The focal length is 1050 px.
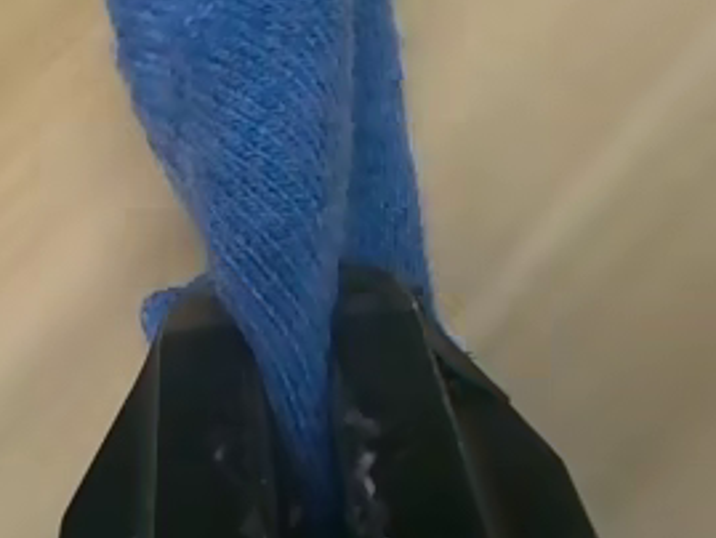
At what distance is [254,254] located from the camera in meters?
0.080

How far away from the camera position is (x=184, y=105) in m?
0.083

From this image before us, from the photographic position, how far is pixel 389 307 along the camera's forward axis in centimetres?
8.0

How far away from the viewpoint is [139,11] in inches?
3.38

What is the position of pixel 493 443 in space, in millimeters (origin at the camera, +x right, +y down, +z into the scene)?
(9, 12, 73)

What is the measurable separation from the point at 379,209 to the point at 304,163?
0.74 inches

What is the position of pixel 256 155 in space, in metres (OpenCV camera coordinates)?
(-0.008, -0.009, 0.082)

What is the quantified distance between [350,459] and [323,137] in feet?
0.090

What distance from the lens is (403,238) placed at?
10.2 cm

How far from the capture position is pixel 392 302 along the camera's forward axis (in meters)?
0.080

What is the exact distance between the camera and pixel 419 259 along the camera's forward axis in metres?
0.104

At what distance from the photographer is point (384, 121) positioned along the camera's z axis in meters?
0.105

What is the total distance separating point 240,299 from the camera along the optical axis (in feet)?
0.259

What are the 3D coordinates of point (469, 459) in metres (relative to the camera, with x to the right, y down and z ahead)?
(0.007, 0.013, 0.071)
